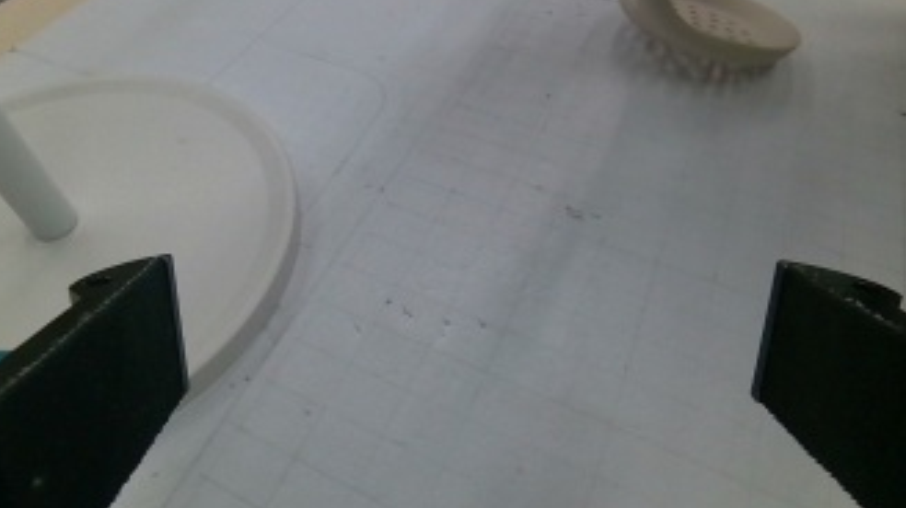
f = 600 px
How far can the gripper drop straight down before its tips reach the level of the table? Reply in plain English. The fingertips are 11.4 centimetres off the table.
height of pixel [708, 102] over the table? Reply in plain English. Pixel [708, 102] is 0.0 centimetres above the table.
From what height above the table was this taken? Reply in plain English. The camera is 20.9 centimetres above the table.
